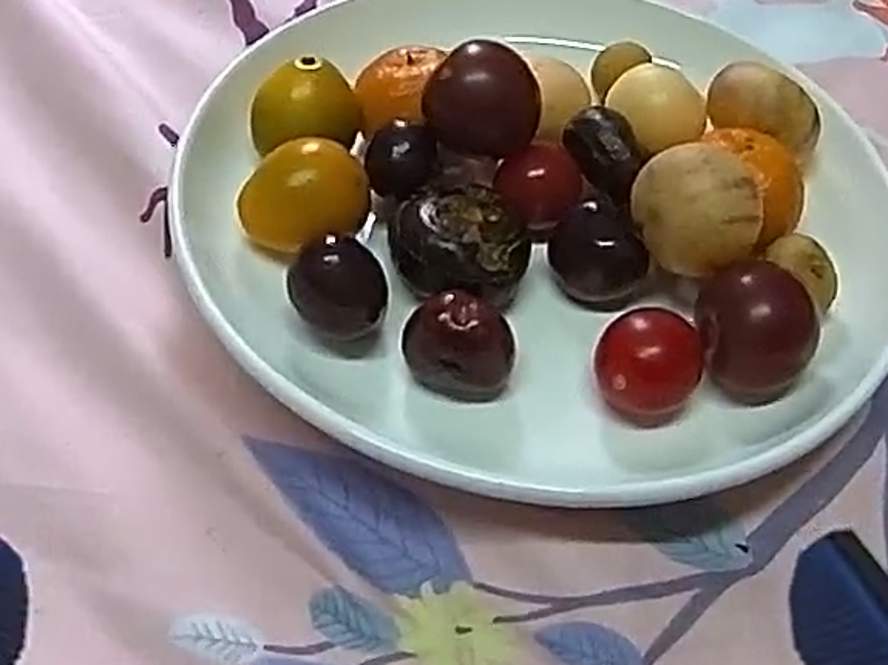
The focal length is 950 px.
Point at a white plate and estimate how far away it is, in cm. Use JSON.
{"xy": [545, 446], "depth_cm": 27.0}
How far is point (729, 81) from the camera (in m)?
0.340
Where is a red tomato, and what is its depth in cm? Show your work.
Pixel: (649, 355)
Opposite edges: (648, 307), (648, 425)
Size in pixels = 425 - 307 = 118 px
True size: about 3.4 cm
Distance from the camera = focal length * true size / size in pixels = 950 * 3.4 / 118 = 27.4 cm
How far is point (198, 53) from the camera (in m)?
0.419
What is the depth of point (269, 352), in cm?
27.6
